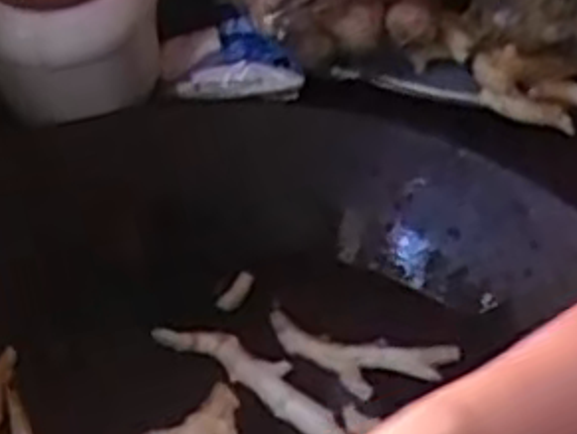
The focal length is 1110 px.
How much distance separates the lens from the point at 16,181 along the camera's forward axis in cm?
78.2

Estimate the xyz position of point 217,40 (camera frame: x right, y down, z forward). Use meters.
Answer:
(-0.055, -0.137, 0.856)

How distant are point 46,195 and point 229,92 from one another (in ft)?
0.54

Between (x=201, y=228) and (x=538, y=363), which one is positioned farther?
(x=201, y=228)

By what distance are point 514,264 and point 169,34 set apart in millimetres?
323

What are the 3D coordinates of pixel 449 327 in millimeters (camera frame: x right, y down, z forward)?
(110, 76, 767)

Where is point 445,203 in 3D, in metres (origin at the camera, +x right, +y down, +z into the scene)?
(0.109, -0.010, 0.778)

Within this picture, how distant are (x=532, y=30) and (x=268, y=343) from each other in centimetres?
28.6

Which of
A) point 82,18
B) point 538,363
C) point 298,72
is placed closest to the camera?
point 538,363

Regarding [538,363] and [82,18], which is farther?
[82,18]

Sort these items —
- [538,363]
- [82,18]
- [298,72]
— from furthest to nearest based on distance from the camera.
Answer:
[298,72], [82,18], [538,363]

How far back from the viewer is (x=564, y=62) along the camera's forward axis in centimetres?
78.7

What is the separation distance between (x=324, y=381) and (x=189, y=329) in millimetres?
102

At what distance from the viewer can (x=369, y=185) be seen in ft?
2.69

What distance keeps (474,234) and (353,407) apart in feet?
0.48

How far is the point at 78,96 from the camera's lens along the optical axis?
0.80 m

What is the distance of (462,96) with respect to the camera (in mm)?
837

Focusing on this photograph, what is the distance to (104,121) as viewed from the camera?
32.05 inches

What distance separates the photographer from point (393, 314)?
0.78 metres

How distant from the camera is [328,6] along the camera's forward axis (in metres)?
0.80

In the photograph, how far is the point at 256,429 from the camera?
728 millimetres

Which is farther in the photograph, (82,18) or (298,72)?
(298,72)

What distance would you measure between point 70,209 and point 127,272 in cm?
6.2
